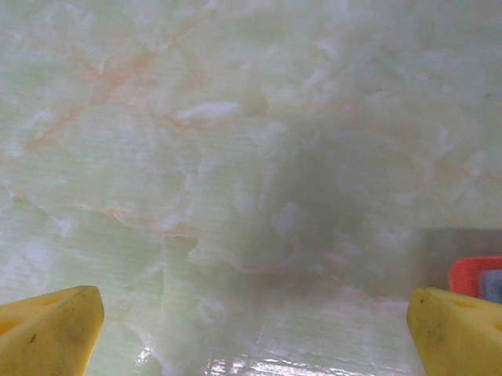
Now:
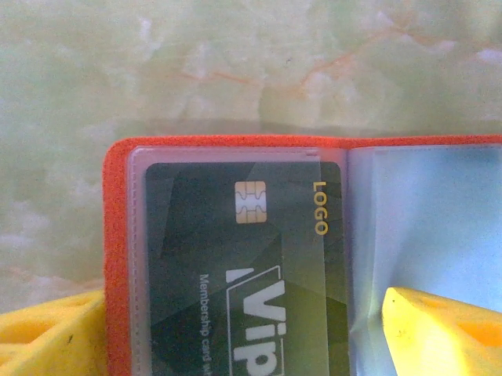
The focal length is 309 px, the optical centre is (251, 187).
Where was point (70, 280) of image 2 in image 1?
[366, 292]
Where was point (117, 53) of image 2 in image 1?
[422, 148]
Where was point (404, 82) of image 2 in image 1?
out of view
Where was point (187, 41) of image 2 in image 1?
[470, 148]
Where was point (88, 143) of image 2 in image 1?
[394, 204]
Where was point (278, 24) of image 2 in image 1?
out of view
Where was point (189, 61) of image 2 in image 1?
[469, 162]
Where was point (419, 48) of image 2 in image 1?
out of view
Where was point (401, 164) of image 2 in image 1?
out of view
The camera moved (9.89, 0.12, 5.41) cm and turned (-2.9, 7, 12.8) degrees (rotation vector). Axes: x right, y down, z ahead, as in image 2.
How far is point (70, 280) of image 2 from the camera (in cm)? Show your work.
Same point in image 1: (366, 292)
Lens distortion: small
Corrected for the turn = (366, 292) rotated by (2.9, -7, -12.8) degrees = (341, 249)
Disparity in x = 341 - 70 = 271 px
Pixels from centre = 341 - 251 = 90 px
Depth = (focal length * move right - pixels from centre * move ahead) / disparity = (309 * 9.89 - 90 * 5.41) / 271 = (3056.01 - 486.9) / 271 = 2569.11 / 271 = 9.5 cm
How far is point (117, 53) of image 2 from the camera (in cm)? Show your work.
Same point in image 1: (422, 148)
Lens distortion: small
Corrected for the turn = (422, 148) rotated by (2.9, -7, -12.8) degrees = (364, 103)
Disparity in x = 364 - 117 = 247 px
Pixels from centre = 364 - 251 = 113 px
Depth = (focal length * move right - pixels from centre * move ahead) / disparity = (309 * 9.89 - 113 * 5.41) / 247 = (3056.01 - 611.33) / 247 = 2444.68 / 247 = 9.9 cm
